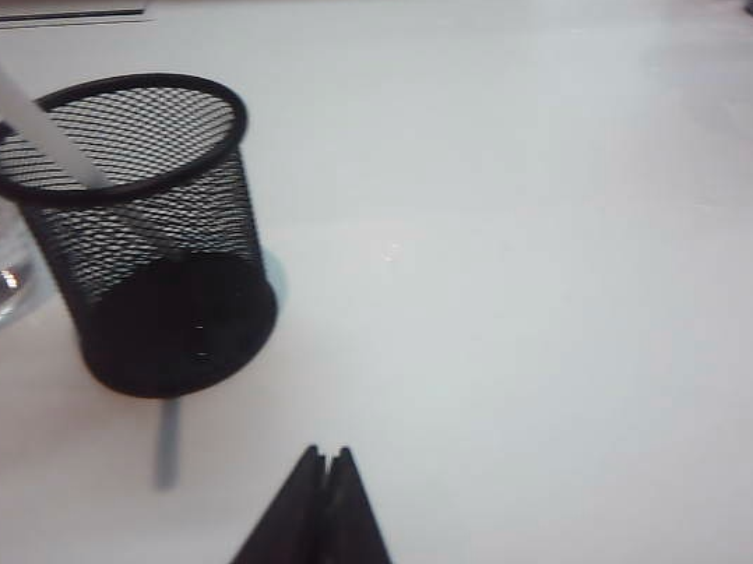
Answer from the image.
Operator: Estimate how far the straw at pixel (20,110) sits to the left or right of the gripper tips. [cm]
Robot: left by 7.8cm
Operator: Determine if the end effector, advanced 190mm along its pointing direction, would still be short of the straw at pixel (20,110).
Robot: no
